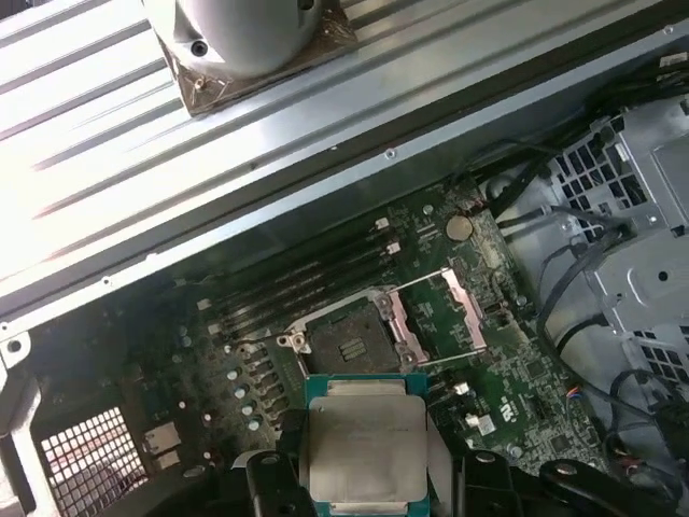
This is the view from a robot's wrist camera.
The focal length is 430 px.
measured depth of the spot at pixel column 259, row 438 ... 12.8 in
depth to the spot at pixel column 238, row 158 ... 14.4 in
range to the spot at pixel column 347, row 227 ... 13.2 in
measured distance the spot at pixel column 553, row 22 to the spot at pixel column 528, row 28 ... 0.9 in
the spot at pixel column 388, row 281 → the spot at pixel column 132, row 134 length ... 10.1 in
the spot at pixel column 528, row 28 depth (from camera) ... 14.5 in
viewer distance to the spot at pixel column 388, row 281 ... 13.1 in
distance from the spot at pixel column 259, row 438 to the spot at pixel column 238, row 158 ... 9.0 in
